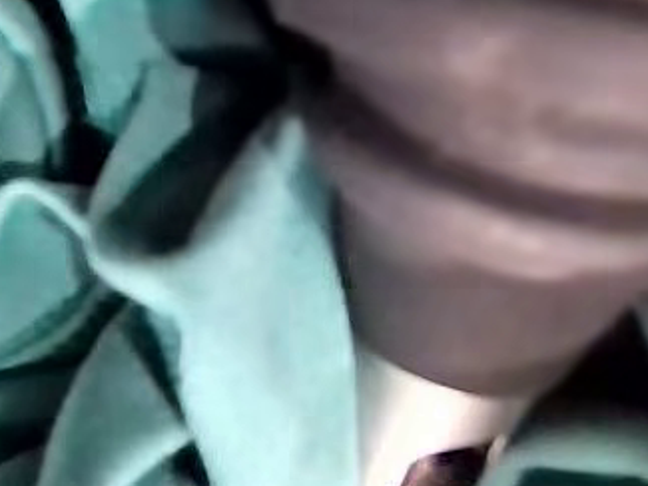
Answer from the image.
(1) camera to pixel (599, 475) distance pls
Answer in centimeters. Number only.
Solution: 7.3
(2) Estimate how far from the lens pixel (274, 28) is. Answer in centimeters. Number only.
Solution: 6.6
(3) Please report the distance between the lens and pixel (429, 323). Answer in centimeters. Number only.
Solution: 6.2
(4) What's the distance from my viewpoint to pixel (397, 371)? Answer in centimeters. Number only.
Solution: 6.8
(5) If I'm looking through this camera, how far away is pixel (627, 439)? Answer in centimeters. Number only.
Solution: 6.6
